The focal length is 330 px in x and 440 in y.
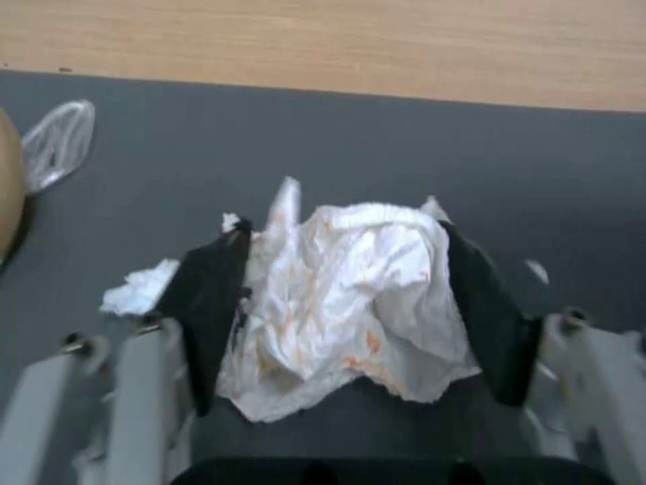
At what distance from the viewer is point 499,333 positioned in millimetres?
87

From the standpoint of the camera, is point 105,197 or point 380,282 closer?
point 380,282

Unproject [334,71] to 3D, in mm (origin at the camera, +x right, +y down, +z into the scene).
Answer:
(8, -94, 244)

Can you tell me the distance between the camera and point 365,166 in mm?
181

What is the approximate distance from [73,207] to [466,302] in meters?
0.163

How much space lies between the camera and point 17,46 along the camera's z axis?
22.6 cm

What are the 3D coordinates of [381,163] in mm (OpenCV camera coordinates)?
(32, -32, 184)

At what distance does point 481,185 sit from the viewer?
18.5cm

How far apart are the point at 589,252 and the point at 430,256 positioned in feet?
0.379

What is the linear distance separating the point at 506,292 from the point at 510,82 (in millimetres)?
237

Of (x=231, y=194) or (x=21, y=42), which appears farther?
(x=21, y=42)

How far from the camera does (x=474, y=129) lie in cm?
21.5

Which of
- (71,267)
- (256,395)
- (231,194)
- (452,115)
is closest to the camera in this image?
(256,395)

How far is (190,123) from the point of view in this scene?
18.7cm

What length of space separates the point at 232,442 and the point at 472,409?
0.268 ft

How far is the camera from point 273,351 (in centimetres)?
9.7

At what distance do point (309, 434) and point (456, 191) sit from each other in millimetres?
127

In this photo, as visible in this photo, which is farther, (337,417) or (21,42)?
(21,42)

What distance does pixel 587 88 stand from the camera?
0.280 meters

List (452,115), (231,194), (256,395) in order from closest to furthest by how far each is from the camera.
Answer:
(256,395)
(231,194)
(452,115)

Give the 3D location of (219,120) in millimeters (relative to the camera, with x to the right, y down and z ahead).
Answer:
(-61, -52, 191)

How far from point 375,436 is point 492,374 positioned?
3.9 cm

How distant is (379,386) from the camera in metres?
0.113
